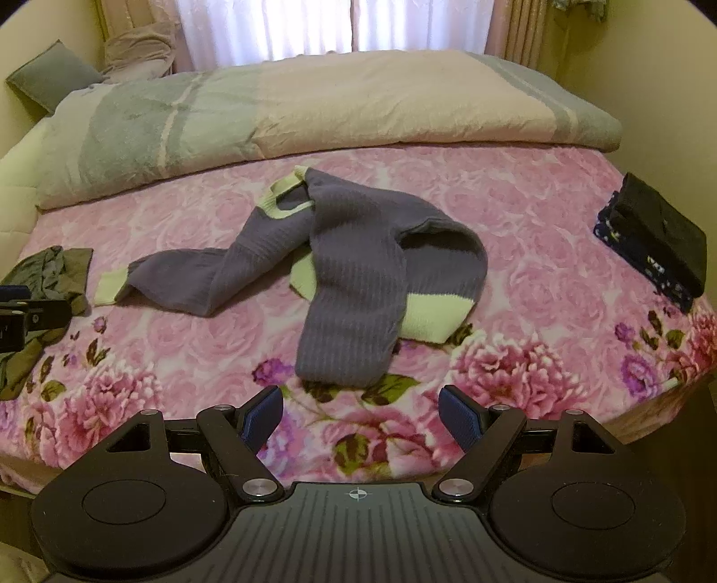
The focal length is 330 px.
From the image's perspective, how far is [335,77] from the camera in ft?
2.890

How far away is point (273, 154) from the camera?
76.5 cm

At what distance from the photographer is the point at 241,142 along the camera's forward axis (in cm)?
72.5

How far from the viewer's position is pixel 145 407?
40.6 centimetres

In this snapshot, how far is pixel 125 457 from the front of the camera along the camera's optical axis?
0.178ft

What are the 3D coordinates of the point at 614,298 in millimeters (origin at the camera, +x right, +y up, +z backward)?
(510, 10, -521)

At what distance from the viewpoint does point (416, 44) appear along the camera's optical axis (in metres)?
1.530

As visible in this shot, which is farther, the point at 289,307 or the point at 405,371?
the point at 289,307

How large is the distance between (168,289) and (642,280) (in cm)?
98.9

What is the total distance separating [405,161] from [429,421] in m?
0.616

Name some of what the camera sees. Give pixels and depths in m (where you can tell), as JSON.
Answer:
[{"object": "purple sweater", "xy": [340, 278], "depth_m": 0.484}, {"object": "grey pillow", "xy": [53, 74]}, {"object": "crumpled olive-green garment", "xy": [49, 268]}, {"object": "rolled grey-and-cream duvet", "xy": [291, 103], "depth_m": 0.760}, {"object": "pink floral sheet", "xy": [537, 215], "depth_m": 0.654}]

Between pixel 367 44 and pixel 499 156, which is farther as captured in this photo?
pixel 367 44

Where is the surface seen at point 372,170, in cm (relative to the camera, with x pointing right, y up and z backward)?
(2.4, 31.4, -73.5)

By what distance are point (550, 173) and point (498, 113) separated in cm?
22.8

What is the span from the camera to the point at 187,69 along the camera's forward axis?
1.366 meters

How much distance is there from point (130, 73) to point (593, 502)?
1.957 metres

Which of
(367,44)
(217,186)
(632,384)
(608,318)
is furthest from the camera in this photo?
(367,44)

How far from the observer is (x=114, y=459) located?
52 millimetres
